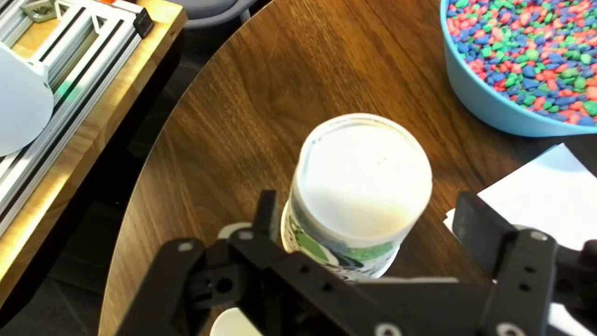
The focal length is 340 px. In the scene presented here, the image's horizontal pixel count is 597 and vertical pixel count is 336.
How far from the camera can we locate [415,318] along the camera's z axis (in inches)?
3.26

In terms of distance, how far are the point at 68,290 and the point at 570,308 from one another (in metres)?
1.519

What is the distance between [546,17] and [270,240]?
12.23 inches

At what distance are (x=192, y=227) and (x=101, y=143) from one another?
388 mm

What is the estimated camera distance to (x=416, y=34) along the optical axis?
1.055 ft

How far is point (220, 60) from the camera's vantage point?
0.314 m

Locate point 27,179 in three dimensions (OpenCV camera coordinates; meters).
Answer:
(-0.390, 0.015, 0.489)

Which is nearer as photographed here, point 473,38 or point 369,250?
point 369,250

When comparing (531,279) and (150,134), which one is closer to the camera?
(531,279)

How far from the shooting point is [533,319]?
72 millimetres

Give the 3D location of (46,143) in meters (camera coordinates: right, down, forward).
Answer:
(-0.370, -0.037, 0.497)

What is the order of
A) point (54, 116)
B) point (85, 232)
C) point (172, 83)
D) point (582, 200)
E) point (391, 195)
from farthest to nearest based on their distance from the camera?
point (172, 83)
point (85, 232)
point (54, 116)
point (582, 200)
point (391, 195)

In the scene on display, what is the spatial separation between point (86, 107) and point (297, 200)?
52.6 centimetres

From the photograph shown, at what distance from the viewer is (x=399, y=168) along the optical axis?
0.149 m

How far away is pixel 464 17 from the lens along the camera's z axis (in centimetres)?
26.1

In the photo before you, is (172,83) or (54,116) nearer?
(54,116)

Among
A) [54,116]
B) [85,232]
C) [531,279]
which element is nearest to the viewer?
[531,279]

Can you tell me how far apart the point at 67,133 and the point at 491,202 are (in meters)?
0.573

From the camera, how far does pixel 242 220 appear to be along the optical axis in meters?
0.260

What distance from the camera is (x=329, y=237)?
0.483ft

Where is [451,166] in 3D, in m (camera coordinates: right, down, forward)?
(0.119, -0.002, 0.273)

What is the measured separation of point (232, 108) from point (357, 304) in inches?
9.64

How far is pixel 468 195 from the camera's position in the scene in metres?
0.149
